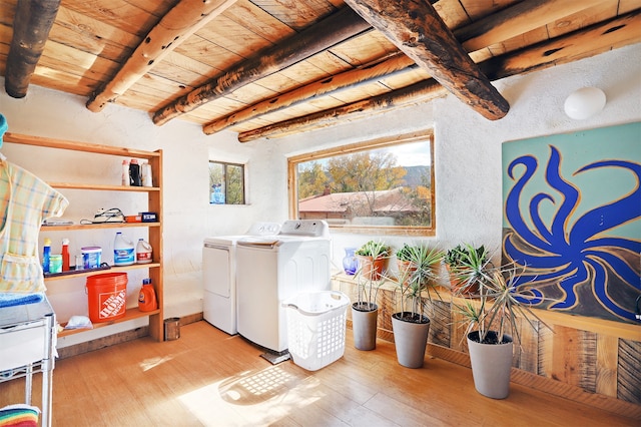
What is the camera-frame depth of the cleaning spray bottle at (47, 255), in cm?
213.5
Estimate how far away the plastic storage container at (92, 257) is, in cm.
231.2
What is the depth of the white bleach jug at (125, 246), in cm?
251.4
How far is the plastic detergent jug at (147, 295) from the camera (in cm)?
262.9
